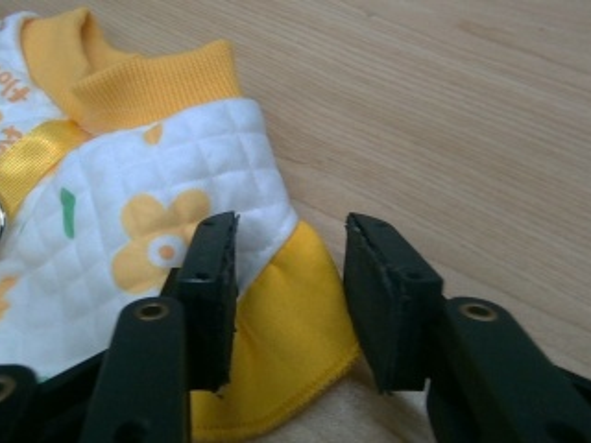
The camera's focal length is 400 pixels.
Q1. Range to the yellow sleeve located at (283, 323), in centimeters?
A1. 8.6 cm

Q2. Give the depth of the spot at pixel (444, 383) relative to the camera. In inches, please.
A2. 2.7 in

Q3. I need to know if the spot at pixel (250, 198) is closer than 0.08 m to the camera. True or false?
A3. False

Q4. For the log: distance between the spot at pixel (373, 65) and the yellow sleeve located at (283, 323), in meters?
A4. 0.115 m

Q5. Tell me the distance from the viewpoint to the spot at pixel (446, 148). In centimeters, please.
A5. 13.7 cm

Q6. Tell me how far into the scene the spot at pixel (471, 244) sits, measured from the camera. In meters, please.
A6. 0.120 m

